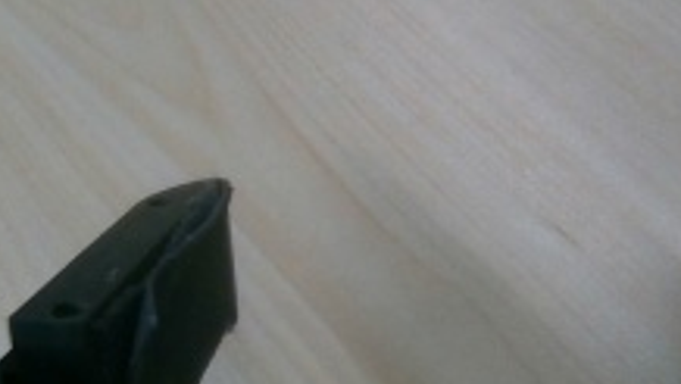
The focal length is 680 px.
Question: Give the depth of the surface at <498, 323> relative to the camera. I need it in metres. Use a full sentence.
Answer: The surface at <498, 323> lies at roughly 0.120 metres from the camera.

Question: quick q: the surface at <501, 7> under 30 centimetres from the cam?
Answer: Yes

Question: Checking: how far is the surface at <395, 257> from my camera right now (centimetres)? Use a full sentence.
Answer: The z-distance from the camera to the surface at <395, 257> is 12.9 centimetres.

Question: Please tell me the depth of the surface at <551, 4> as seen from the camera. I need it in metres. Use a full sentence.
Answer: Relative to the camera, the surface at <551, 4> sits at a depth of 0.137 metres.

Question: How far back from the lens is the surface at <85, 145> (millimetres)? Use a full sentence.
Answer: The camera is separated from the surface at <85, 145> by 156 millimetres.

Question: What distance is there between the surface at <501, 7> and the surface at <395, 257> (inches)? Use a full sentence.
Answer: The segment joining the surface at <501, 7> and the surface at <395, 257> has a length of 2.3 inches.

